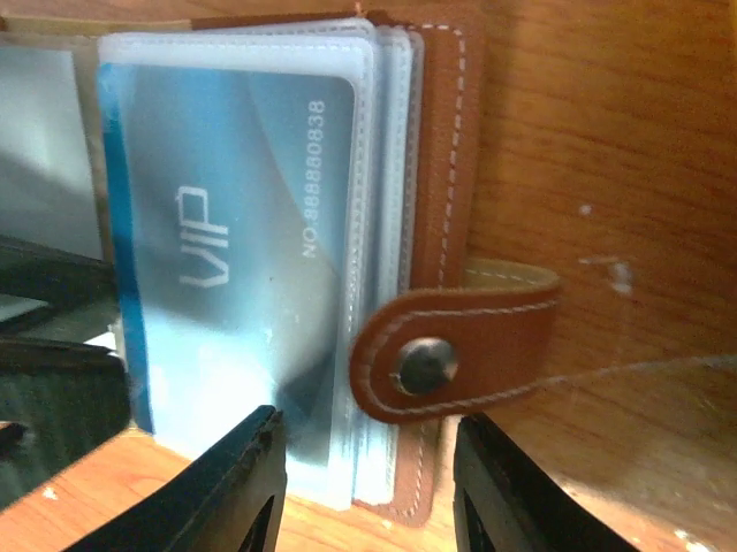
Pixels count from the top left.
Question: How far am I from the blue VIP card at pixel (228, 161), measured at the fingertips? Measure in centimetres.
Answer: 6.1

